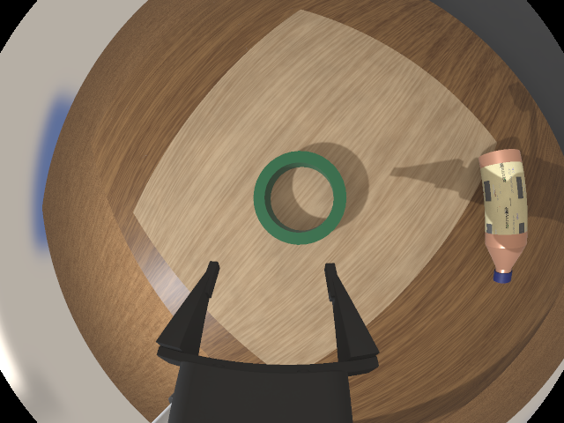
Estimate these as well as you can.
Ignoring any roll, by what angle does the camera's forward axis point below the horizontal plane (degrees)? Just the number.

77

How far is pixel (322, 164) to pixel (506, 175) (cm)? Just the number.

22.8

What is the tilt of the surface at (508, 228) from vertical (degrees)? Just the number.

46

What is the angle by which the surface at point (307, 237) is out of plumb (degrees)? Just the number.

89

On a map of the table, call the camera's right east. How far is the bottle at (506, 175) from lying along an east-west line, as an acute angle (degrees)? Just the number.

85

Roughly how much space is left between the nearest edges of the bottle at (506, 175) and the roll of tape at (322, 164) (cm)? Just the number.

19.1

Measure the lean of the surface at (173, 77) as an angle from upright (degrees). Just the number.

90

